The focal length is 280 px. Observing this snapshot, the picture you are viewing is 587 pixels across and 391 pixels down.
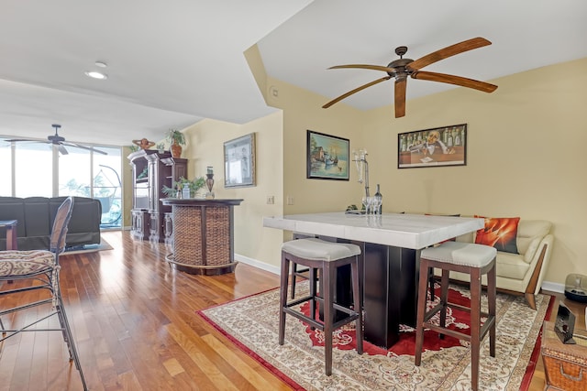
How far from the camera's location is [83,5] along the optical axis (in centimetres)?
163

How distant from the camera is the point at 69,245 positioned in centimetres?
498

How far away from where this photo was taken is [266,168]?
388cm

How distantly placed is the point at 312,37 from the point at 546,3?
1.81 metres

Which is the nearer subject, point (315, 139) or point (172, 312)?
point (172, 312)

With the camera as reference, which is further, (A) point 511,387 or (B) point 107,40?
(B) point 107,40

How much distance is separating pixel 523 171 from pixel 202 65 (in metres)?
3.74

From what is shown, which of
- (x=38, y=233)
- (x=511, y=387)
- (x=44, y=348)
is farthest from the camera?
(x=38, y=233)

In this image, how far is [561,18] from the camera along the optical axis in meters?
2.31

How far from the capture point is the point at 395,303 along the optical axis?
198 cm

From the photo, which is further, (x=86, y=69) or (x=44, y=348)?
(x=86, y=69)

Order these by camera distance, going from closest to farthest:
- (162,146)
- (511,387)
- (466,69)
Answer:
(511,387), (466,69), (162,146)

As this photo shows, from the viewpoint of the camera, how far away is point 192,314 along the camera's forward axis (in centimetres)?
252

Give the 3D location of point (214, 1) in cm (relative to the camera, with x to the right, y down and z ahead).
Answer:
(-47, -116, 166)

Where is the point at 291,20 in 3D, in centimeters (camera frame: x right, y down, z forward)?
(-2, -145, 230)

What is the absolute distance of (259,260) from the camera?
411 centimetres

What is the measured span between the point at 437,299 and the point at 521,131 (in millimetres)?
2267

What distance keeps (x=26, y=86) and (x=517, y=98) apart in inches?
247

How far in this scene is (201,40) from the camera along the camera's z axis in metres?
2.03

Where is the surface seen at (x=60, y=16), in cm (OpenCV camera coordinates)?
(-144, -112, 172)

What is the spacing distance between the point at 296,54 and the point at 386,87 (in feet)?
4.86

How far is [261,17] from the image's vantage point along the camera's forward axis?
1822mm

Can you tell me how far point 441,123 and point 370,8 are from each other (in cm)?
236
